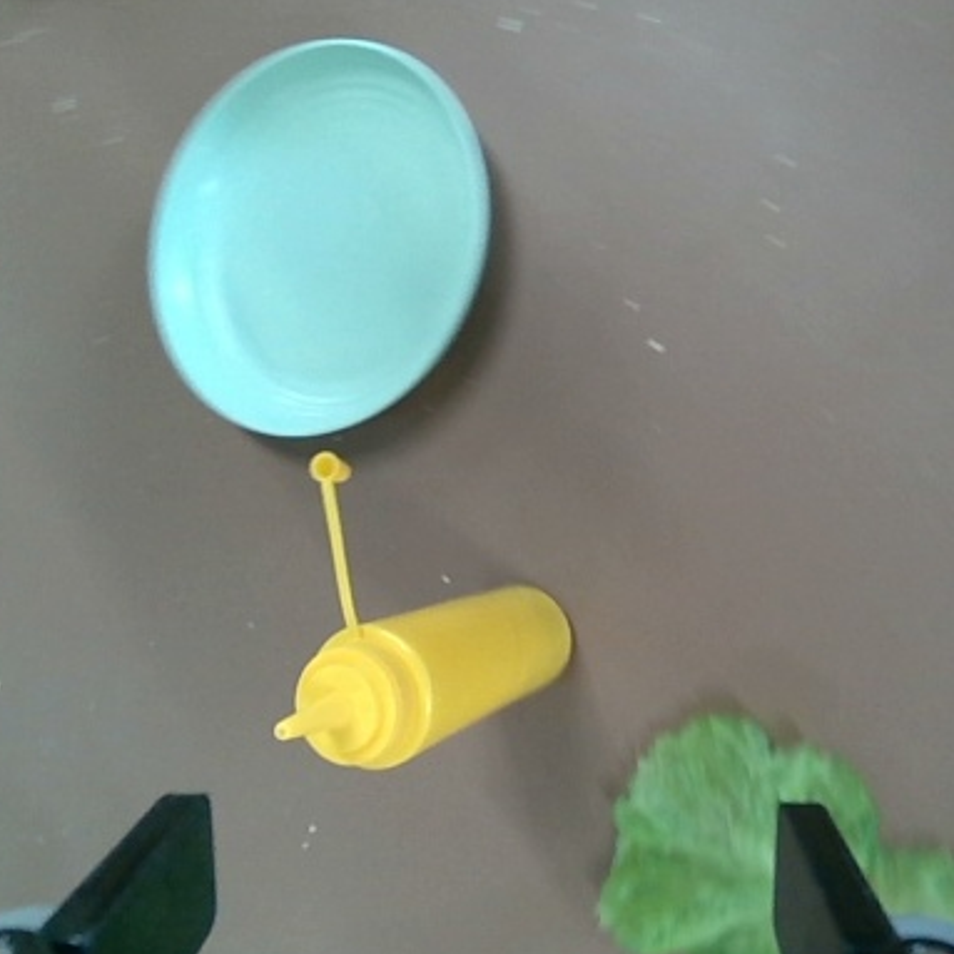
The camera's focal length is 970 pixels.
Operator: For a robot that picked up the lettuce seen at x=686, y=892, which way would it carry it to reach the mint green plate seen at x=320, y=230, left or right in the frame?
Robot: left
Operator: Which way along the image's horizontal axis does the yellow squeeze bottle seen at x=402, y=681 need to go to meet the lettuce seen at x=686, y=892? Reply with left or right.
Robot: right
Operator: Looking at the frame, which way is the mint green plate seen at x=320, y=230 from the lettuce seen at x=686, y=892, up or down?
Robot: up
